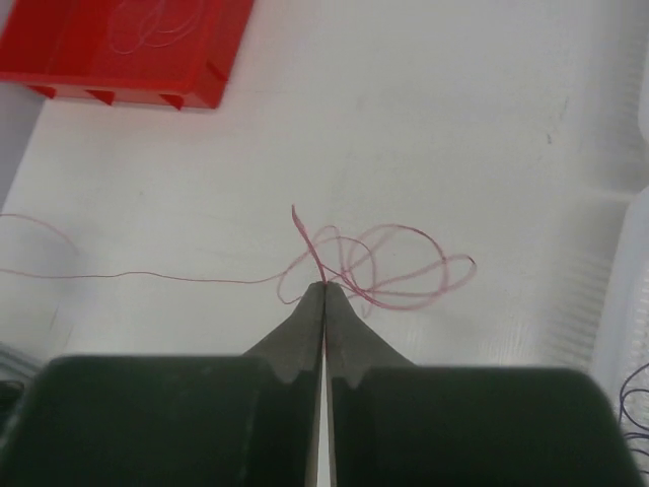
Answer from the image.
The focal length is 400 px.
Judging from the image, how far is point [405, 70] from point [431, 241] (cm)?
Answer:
22.2 cm.
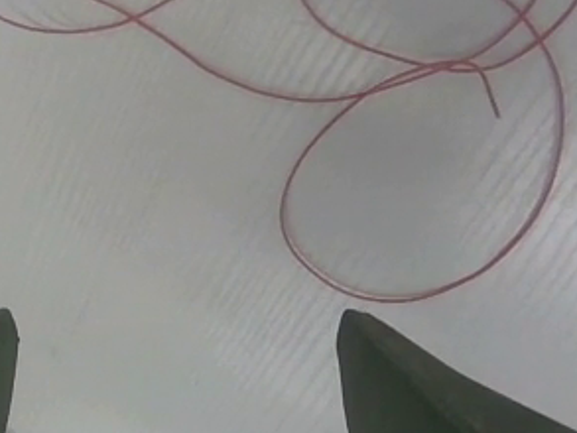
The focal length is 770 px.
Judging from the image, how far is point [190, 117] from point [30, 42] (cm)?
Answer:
7.1 cm.
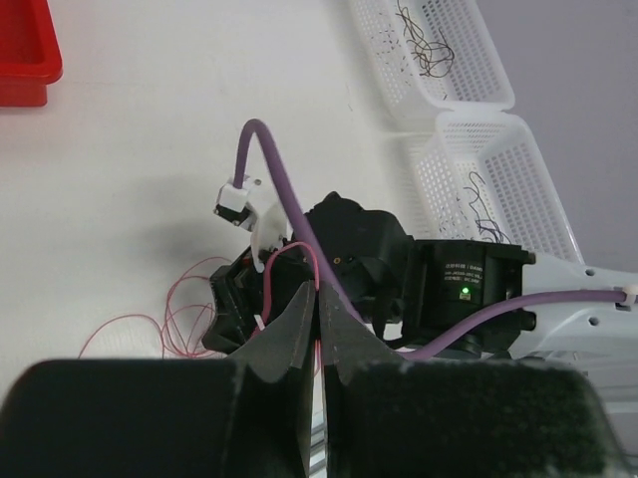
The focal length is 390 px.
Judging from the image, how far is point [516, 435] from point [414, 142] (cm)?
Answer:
71.3 cm.
